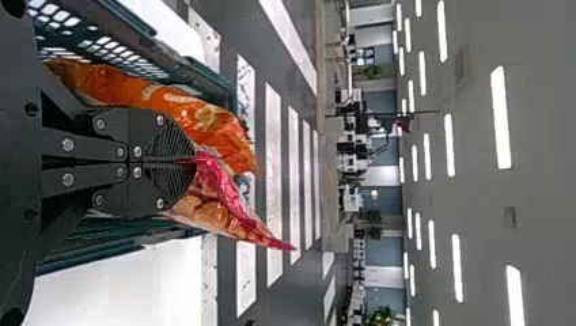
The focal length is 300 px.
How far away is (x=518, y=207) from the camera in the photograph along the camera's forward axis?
10.793 feet

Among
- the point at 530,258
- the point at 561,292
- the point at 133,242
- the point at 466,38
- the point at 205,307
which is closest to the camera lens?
the point at 133,242

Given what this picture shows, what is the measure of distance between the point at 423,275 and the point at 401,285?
17.141ft

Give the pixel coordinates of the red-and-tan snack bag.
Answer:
[222, 207]

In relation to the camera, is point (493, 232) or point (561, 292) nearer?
point (561, 292)

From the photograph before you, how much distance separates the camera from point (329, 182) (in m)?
7.26

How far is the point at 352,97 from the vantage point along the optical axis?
885.0 cm

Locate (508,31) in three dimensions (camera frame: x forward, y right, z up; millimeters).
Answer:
(3418, 2584, 1523)

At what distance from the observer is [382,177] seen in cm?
1486.6

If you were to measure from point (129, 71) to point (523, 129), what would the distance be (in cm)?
390.7

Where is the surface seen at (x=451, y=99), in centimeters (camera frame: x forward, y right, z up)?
(567.6, 316.9, 120.0)

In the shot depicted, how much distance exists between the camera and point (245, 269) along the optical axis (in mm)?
2612

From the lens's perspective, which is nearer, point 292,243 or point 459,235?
point 292,243

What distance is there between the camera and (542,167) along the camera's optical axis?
281.2 centimetres

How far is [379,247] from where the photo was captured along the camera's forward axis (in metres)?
14.46

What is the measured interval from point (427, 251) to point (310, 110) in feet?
19.09

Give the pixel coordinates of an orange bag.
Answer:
(197, 118)

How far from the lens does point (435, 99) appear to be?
7.00 m

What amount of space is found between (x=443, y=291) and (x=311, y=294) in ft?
11.66
